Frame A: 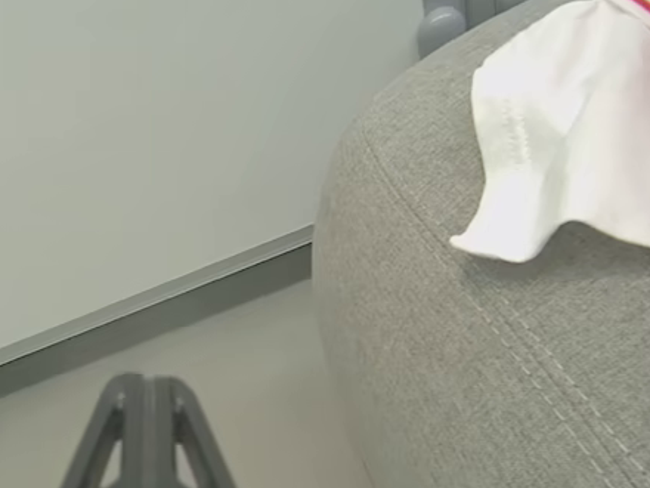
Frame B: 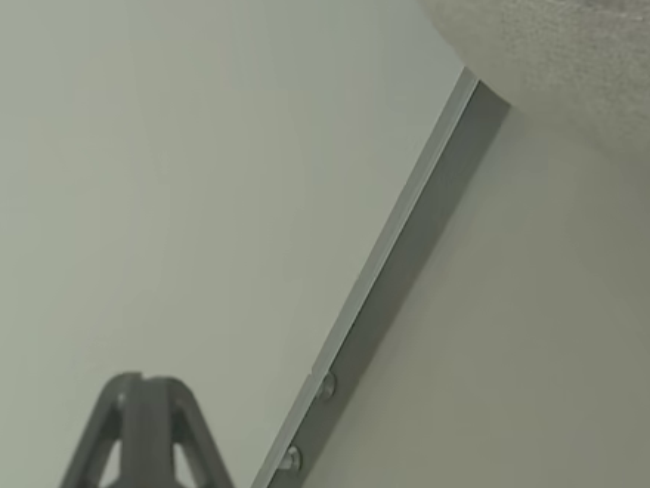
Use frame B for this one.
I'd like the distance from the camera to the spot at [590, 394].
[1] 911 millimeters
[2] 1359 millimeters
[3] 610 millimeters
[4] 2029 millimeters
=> 3
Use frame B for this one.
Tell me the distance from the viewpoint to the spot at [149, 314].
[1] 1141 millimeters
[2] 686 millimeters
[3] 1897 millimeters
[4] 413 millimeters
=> 2
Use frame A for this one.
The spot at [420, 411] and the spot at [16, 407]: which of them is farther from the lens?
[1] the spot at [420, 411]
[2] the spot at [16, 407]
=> 2
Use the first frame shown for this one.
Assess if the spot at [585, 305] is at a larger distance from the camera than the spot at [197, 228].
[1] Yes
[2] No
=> 2
